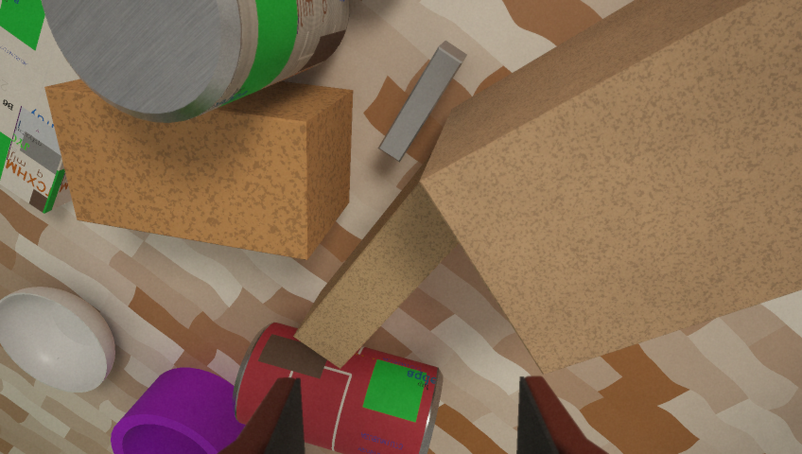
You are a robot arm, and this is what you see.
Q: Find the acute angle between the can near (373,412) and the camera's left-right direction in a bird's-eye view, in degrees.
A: approx. 10 deg
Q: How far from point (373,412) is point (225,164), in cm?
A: approx. 16.4 centimeters
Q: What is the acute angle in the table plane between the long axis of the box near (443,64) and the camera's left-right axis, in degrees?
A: approx. 59 deg
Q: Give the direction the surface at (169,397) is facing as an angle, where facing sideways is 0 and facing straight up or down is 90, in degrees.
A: approx. 0 deg
